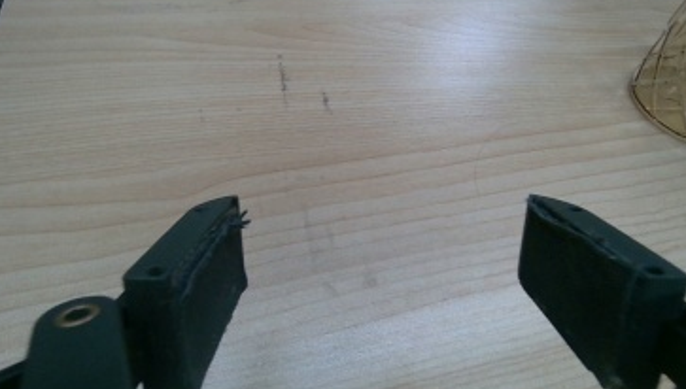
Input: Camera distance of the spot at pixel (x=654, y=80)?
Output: about 0.238 meters
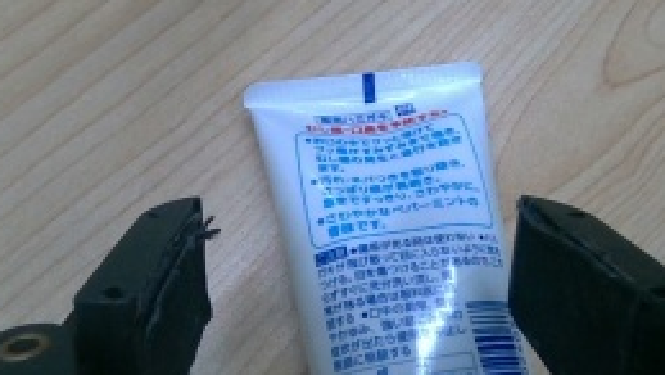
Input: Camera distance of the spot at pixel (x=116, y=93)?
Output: about 0.152 meters
